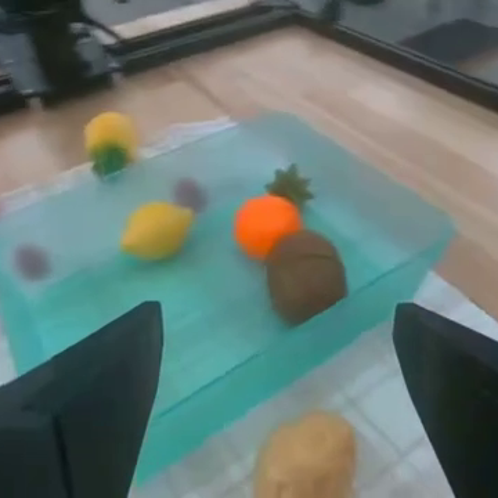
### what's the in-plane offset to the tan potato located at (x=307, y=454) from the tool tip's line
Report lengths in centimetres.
right 1.9 centimeters / down 11.4 centimeters

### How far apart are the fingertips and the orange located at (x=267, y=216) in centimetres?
22.6 centimeters

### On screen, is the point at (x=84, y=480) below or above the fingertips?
below

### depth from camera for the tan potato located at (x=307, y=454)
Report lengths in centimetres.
21.5 centimeters

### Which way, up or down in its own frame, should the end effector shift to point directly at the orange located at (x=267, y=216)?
down

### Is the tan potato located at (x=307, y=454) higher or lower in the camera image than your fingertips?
lower

